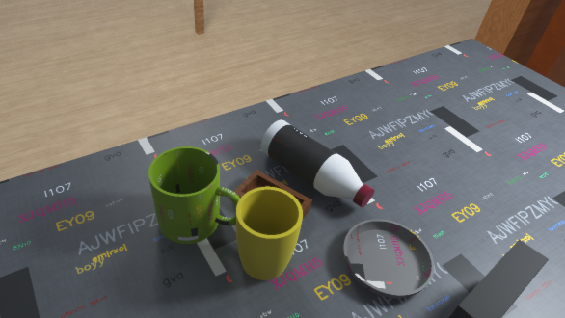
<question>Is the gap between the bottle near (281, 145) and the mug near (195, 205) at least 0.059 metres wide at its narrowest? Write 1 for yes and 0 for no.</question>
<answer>1</answer>
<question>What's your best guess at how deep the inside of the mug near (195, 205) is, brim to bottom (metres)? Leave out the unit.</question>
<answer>0.084</answer>
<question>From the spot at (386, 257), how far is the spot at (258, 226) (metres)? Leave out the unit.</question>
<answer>0.164</answer>
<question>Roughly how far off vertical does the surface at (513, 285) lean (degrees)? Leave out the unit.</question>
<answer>90</answer>
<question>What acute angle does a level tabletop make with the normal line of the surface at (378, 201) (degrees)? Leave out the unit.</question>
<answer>90</answer>
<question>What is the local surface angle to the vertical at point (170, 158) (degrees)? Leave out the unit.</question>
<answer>1</answer>
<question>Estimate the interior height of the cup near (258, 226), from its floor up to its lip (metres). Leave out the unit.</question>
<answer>0.089</answer>
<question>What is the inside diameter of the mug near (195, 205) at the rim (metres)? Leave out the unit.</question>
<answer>0.077</answer>
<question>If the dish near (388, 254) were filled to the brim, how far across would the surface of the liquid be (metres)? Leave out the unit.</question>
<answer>0.102</answer>
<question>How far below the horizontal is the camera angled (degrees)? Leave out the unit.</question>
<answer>43</answer>
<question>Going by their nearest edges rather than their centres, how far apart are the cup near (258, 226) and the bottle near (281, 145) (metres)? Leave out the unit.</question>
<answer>0.093</answer>
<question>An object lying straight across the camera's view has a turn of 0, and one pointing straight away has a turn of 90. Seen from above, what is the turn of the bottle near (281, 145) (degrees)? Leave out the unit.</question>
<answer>42</answer>
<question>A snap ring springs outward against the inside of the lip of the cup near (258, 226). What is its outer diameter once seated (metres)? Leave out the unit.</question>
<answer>0.064</answer>
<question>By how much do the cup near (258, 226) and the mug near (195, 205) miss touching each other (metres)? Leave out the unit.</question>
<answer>0.006</answer>
